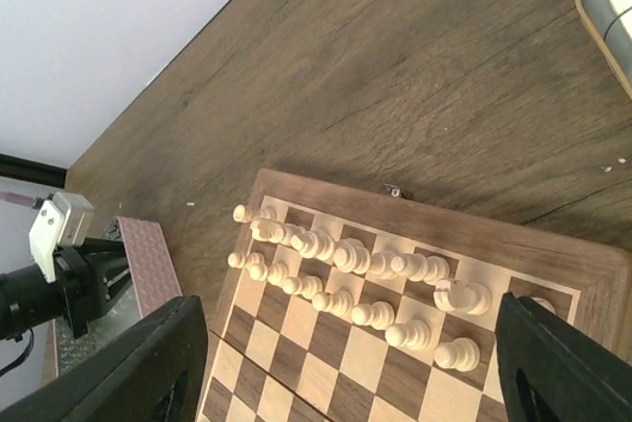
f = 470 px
Q1. need to line the fingers up with the pawn at (458,354), which way, left or right?
Options: left | right
A1. right

Q2. Along the direction of approach, how far does the board at (384,392) lie ahead of the tips?
Options: 8.4 inches | 4.5 inches | 15.7 inches
A2. 4.5 inches

Q3. how much to nudge the hand left or right for the board at (384,392)
Options: right 0.8 inches | left 0.8 inches
A3. right 0.8 inches

